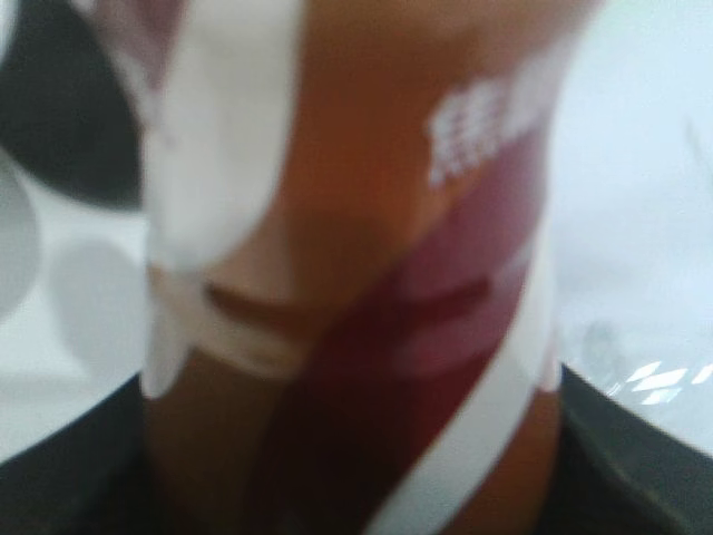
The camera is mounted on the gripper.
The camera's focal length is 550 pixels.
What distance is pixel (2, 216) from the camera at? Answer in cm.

I'd say 17.6 centimetres.

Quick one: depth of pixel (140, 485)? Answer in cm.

6.8 centimetres, roughly.

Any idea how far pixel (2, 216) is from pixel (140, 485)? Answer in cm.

Looks like 14.3 centimetres.

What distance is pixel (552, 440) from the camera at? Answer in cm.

Maybe 7.7 centimetres.

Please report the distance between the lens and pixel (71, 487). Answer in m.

The camera is 0.063 metres from pixel (71, 487).

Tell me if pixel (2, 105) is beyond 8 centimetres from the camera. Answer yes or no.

yes

